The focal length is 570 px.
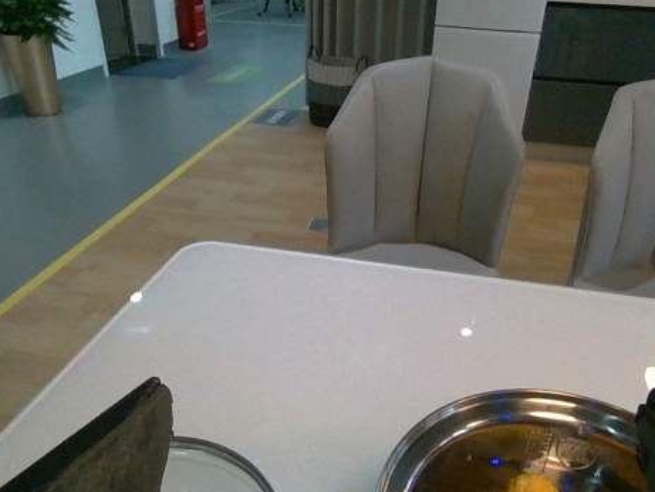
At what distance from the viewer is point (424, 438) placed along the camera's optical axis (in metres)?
0.36

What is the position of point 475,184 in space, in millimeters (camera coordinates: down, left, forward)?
(-146, -353, 1353)

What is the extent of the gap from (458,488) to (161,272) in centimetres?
57.5

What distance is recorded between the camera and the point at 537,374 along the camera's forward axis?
62.8 centimetres

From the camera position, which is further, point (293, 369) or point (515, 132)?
point (515, 132)

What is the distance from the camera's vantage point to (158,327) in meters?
0.71

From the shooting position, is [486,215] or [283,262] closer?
[283,262]

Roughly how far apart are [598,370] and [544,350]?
64 millimetres

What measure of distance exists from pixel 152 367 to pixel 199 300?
13.7 cm

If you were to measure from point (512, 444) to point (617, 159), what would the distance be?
3.363 ft

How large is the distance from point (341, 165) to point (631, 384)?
2.958 feet

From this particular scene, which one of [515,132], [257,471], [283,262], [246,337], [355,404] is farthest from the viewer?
[515,132]

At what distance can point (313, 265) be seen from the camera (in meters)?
0.84

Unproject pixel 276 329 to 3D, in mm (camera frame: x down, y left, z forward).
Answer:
(105, 64, 709)

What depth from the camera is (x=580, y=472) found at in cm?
37.7

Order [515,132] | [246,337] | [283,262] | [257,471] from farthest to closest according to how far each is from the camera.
[515,132]
[283,262]
[246,337]
[257,471]

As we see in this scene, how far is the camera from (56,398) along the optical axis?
0.60m

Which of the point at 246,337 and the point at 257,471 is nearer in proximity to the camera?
the point at 257,471

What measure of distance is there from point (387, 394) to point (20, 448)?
0.36m

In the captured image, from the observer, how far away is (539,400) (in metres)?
0.38

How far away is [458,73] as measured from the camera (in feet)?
4.24

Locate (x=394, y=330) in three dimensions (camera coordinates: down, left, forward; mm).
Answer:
(106, -84, 703)

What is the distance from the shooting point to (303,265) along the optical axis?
0.84 metres
